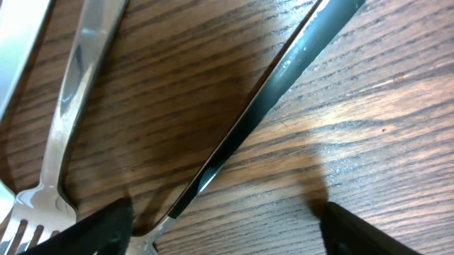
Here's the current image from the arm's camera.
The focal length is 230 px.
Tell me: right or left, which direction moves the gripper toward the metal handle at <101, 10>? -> left
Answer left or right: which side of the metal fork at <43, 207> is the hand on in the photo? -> right
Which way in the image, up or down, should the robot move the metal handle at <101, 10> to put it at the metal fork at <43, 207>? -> down
